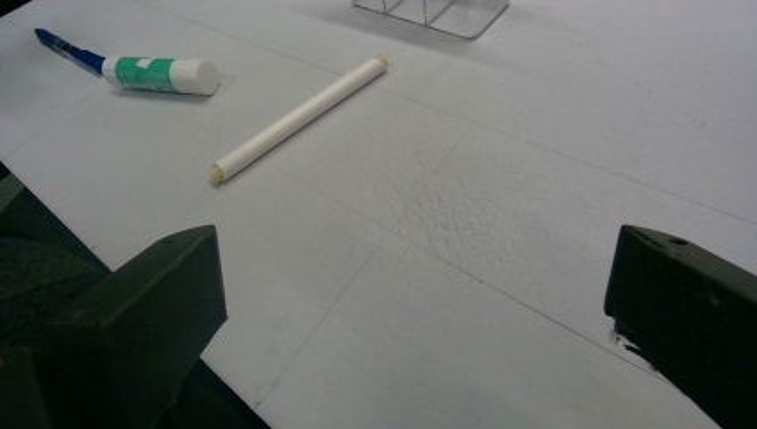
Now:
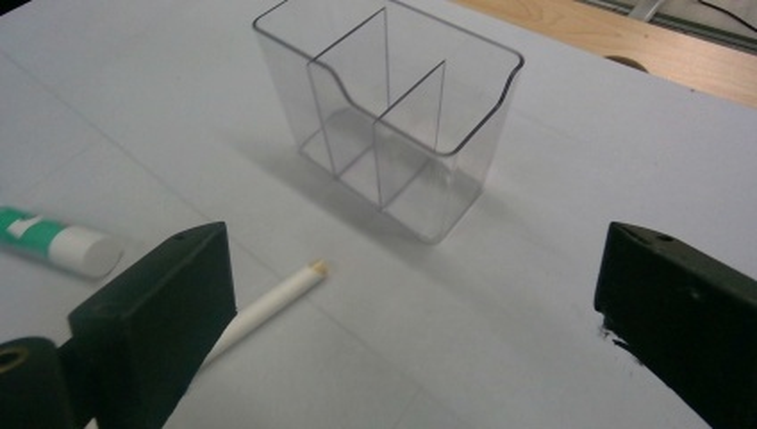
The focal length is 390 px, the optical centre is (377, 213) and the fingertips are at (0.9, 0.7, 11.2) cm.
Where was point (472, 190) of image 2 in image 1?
[500, 5]
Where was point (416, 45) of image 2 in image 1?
out of view
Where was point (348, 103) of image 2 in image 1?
out of view
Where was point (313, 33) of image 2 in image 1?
out of view
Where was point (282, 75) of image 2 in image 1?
out of view
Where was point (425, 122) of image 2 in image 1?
out of view
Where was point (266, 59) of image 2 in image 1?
out of view
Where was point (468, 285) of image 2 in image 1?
[505, 60]
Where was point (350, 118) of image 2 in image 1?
out of view
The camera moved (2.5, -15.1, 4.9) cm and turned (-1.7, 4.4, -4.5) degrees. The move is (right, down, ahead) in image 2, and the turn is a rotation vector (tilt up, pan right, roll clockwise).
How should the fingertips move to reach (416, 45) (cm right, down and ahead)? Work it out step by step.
Same point in image 1: out of view, so can't triangulate
Estimated depth ~ 23.4 cm
Right of the camera = (x - centre x) * depth / focal length = (416 - 377) * 23.4 / 390 = 2.3 cm
Down from the camera = (y - centre y) * depth / focal length = (45 - 213) * 23.4 / 390 = -10.1 cm
From the fingertips = (right, down, depth) - fingertips = (2.3, -10.1, 23.4) - (0.9, 0.7, 11.2) = (1.4, -10.8, 12.2) cm
Would the fingertips close on that exact spot? no
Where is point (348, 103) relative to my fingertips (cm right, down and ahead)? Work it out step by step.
Same point in image 1: out of view, so can't triangulate
Estimated depth ~ 20.3 cm
Right of the camera = (x - centre x) * depth / focal length = (348 - 377) * 20.3 / 390 = -1.5 cm
Down from the camera = (y - centre y) * depth / focal length = (103 - 213) * 20.3 / 390 = -5.7 cm
From the fingertips = (right, down, depth) - fingertips = (-1.5, -5.7, 20.3) - (0.9, 0.7, 11.2) = (-2.4, -6.4, 9.1) cm
Would the fingertips close on that exact spot? no
